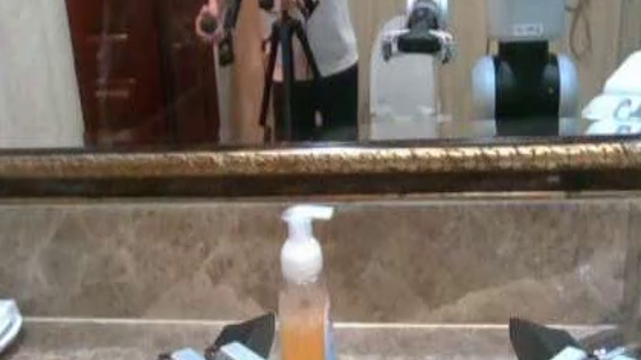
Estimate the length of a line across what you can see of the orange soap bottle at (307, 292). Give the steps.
Actual span ~ 4.8 cm
Opposite edges: (279, 293), (326, 292)
Span in the image = sqrt((326 - 279)**2 + (293 - 292)**2) = 47 px
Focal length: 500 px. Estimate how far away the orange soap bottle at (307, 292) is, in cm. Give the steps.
Distance = focal length * actual span / span in the image = 500 * 4.8 / 47 = 51.1 cm
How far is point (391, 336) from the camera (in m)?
0.602
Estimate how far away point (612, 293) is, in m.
0.589
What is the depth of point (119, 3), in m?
1.916
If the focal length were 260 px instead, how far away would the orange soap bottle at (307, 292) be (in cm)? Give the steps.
Distance = focal length * actual span / span in the image = 260 * 4.8 / 47 = 26.6 cm
